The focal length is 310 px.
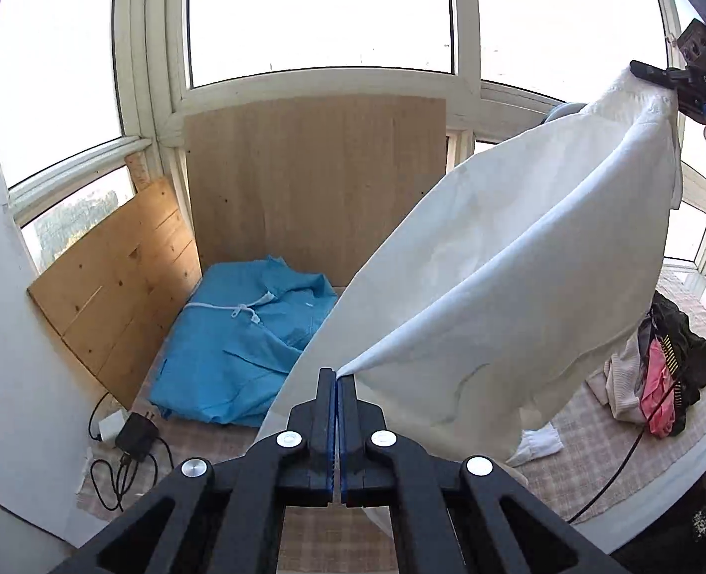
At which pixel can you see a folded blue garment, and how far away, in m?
(243, 353), 0.422 m

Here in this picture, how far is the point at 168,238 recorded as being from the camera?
0.61 m

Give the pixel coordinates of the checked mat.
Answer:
(597,453)

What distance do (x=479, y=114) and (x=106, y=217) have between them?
80.9cm

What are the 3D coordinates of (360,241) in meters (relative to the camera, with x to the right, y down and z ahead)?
(0.018, -0.102, 0.679)

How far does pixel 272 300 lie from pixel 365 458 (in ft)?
1.49

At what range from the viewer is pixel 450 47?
517 millimetres

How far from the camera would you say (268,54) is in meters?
0.54

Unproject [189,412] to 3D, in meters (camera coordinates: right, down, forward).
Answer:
(-0.226, 0.174, 0.357)

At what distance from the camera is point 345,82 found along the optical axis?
56.2 centimetres

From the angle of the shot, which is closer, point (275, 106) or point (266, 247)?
point (275, 106)

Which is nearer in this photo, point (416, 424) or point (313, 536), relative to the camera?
point (416, 424)

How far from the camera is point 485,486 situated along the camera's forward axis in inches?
2.16

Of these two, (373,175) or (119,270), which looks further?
(373,175)

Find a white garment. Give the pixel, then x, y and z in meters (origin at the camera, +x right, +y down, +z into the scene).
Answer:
(517,278), at (0.064, -0.004, 0.107)

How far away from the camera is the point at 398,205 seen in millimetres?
646

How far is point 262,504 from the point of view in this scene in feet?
0.17

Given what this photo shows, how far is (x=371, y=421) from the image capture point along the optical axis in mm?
88

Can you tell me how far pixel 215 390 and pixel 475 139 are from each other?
748 mm

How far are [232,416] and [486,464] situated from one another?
0.39m
